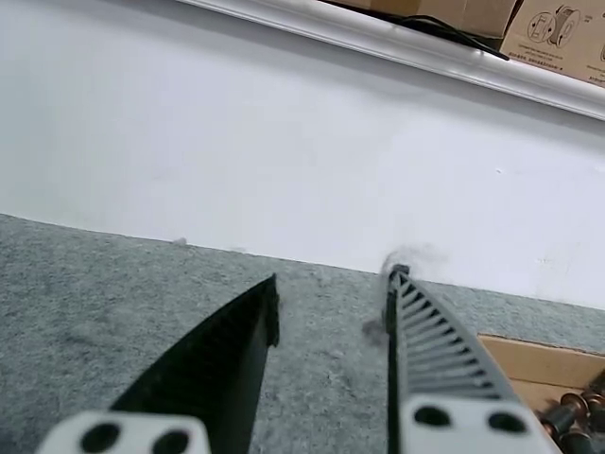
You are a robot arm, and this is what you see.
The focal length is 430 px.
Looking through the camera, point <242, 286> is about 16 inches away.
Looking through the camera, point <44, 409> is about 10 inches away.
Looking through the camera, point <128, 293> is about 14 inches away.
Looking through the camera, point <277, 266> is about 18 inches away.
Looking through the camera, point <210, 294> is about 15 inches away.
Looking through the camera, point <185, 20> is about 15 inches away.
